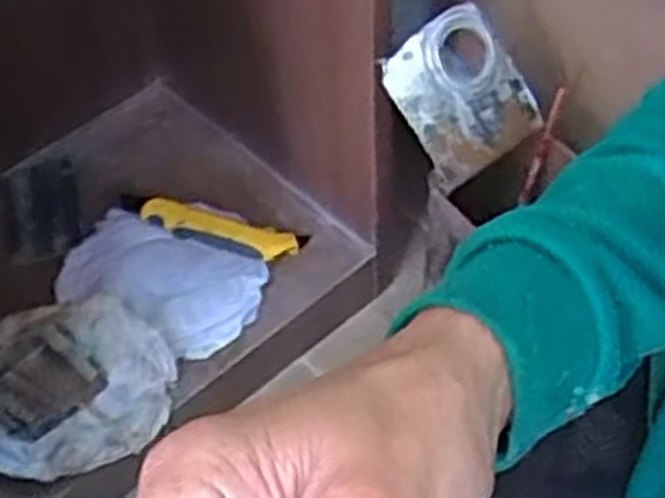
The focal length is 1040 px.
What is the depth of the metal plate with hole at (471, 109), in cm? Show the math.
Edges: (417, 31), (497, 160)
True size ≈ 11.5 cm
Size in pixels = √((497 − 417)² + (160 − 31)²) = 152 px
Distance from the camera = focal length × true size ÷ size in pixels = 1040 × 11.5 ÷ 152 = 78.7 cm
